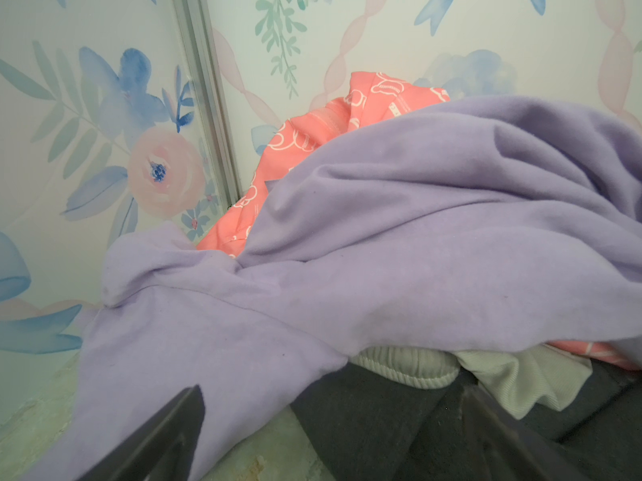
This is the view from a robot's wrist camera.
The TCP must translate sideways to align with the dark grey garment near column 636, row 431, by 18.2 centimeters to the right.
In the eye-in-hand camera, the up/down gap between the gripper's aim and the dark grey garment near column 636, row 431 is 7.5 centimeters down.
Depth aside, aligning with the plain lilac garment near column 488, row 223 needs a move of 8.3 centimeters to the right and 3.5 centimeters up.
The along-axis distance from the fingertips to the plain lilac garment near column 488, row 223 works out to 6.7 centimeters.
